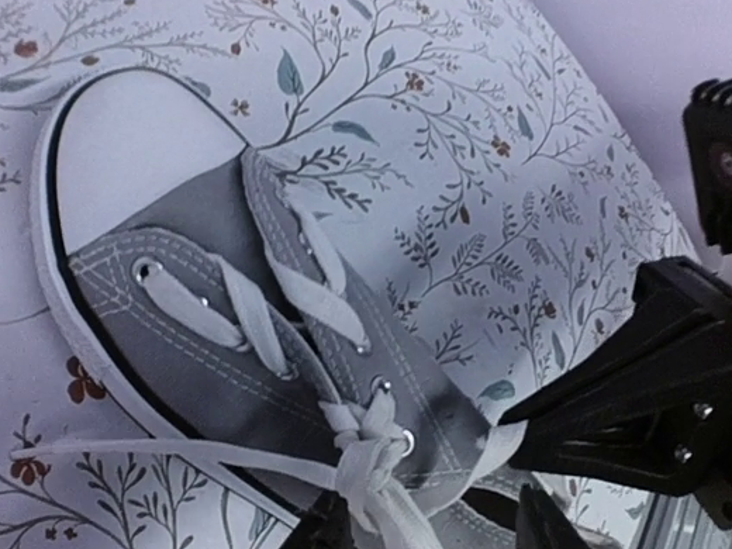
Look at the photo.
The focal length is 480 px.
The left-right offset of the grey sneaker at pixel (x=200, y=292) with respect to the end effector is 6.3 centimeters left.
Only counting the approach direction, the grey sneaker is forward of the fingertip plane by 4.3 centimeters.
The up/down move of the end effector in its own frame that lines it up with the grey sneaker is 3.0 centimeters up.
